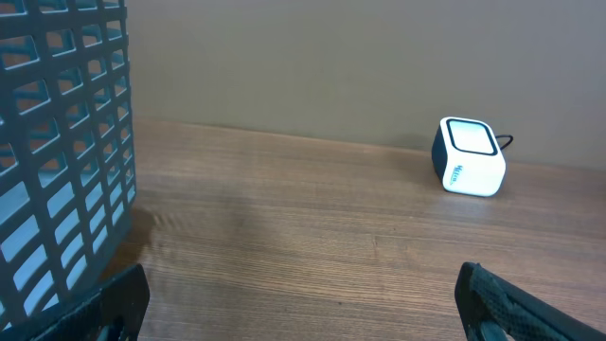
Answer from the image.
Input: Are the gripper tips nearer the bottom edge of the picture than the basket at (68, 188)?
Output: yes
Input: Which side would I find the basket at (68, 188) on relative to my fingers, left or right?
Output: left
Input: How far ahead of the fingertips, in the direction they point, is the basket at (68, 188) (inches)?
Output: about 4.8 inches
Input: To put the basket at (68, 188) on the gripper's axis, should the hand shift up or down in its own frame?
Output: down
